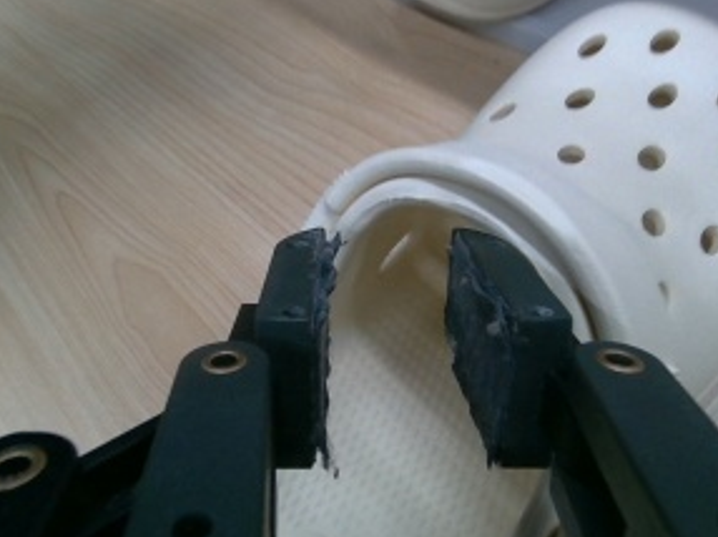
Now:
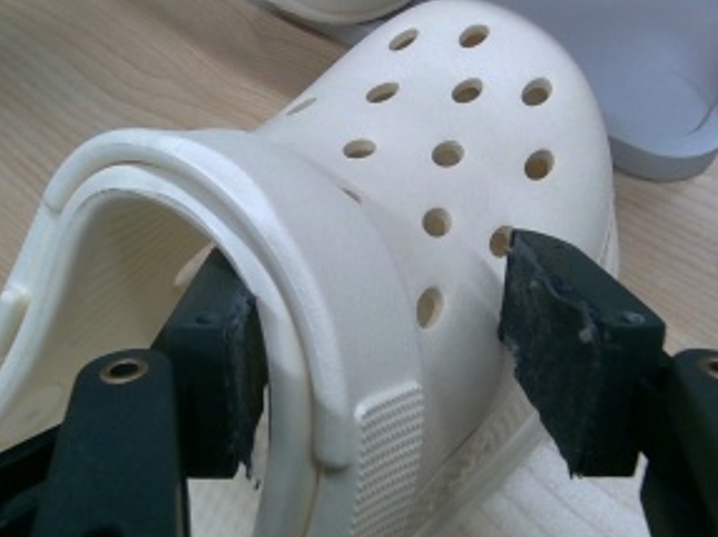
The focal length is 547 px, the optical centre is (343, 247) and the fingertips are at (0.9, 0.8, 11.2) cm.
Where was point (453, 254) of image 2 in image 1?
[672, 252]
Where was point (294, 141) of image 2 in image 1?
[503, 144]
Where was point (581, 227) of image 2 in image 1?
out of view
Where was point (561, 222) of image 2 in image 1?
out of view
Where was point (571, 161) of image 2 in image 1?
out of view
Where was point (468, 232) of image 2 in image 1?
[681, 231]
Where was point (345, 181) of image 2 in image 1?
[577, 188]
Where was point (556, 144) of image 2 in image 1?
out of view
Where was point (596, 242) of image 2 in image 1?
out of view
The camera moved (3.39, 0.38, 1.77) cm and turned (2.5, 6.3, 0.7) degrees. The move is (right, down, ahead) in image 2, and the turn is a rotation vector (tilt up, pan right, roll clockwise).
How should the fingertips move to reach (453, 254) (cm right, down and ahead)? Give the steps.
In image 1: (672, 252)
Lens distortion: small
With the camera's turn undone = (672, 252) rotated by (-2.5, -6.3, -0.7) degrees = (595, 272)
Disparity in x = 595 − 453 = 142 px
Pixels from centre = 595 − 343 = 252 px
Depth = (focal length × move right − pixels from centre × move ahead) / disparity = (547 × 3.39 − 252 × 1.77) / 142 = (1854.33 − 446.04) / 142 = 1408.29 / 142 = 9.9 cm
Right of the camera = (x − centre x) × depth / focal length = (453 − 343) × 9.9 / 547 = 2.0 cm
Down from the camera = (y − centre y) × depth / focal length = (254 − 247) × 9.9 / 547 = 0.1 cm
From the fingertips = (right, down, depth) − fingertips = (2.0, 0.1, 9.9) − (0.9, 0.8, 11.2) = (1.1, -0.7, -1.3) cm
Between the fingers? maybe
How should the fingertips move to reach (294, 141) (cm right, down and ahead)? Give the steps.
In image 1: (503, 144)
Lens distortion: small
With the camera's turn undone = (503, 144) rotated by (-2.5, -6.3, -0.7) degrees = (438, 169)
Disparity in x = 438 − 294 = 144 px
Pixels from centre = 438 − 343 = 95 px
Depth = (focal length × move right − pixels from centre × move ahead) / disparity = (547 × 3.39 − 95 × 1.77) / 144 = (1854.33 − 168.15) / 144 = 1686.18 / 144 = 11.7 cm
Right of the camera = (x − centre x) × depth / focal length = (294 − 343) × 11.7 / 547 = -1.0 cm
Down from the camera = (y − centre y) × depth / focal length = (141 − 247) × 11.7 / 547 = -2.3 cm
From the fingertips = (right, down, depth) − fingertips = (-1.0, -2.3, 11.7) − (0.9, 0.8, 11.2) = (-1.9, -3.1, 0.5) cm
Between the fingers? no
